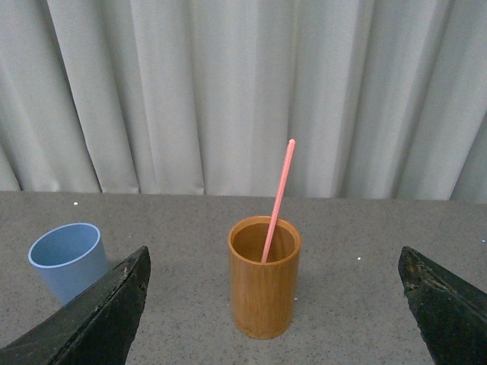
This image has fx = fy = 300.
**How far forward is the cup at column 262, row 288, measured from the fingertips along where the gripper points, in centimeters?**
14.9

